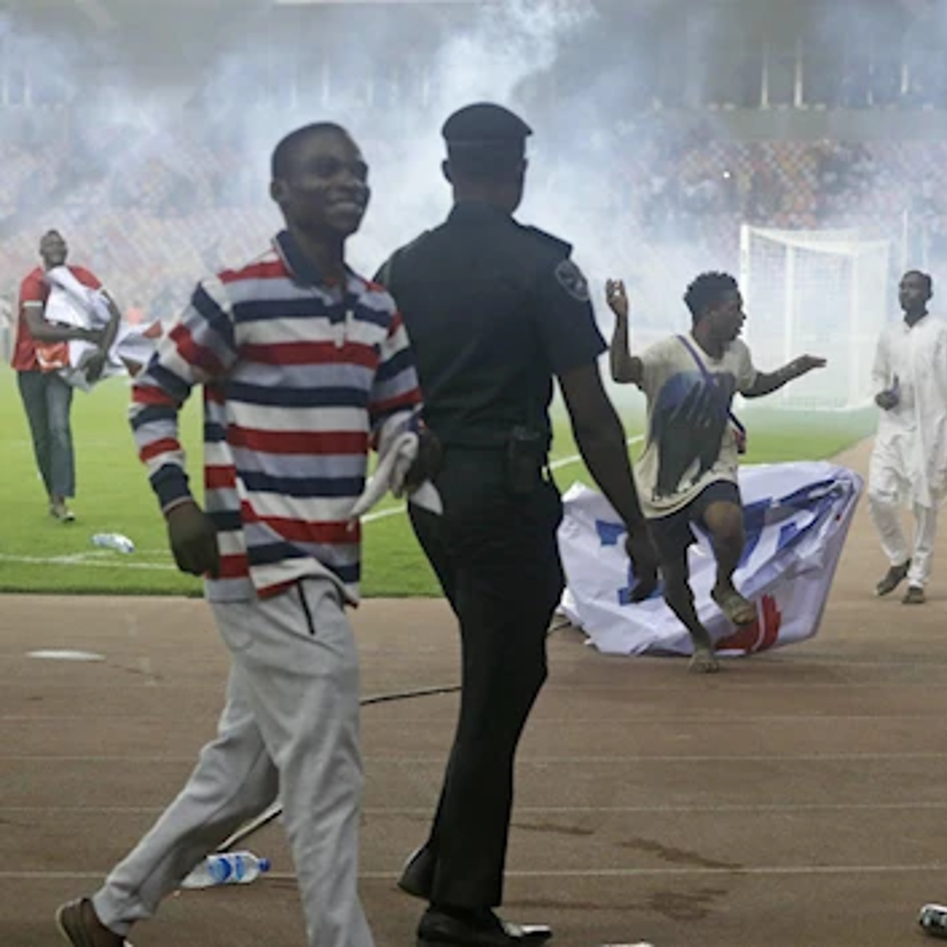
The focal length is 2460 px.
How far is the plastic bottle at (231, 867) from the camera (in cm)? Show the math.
Edge pixels: (186, 876), (270, 868)
Physical span ~ 21.6 cm
Apparent span = sqrt((270 - 186)**2 + (876 - 868)**2) = 84 px
Distance = focal length * physical span / apparent span = 2460 * 21.6 / 84 = 632.6 cm
